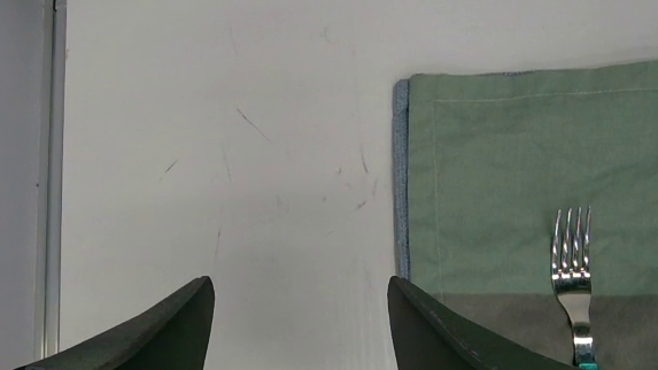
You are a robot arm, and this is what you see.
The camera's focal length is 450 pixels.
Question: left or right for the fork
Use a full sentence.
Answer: To reach the fork, the hand has to go right.

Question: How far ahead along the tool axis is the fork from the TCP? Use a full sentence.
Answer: The approach depth from the fingertips to the fork is about 9 cm.

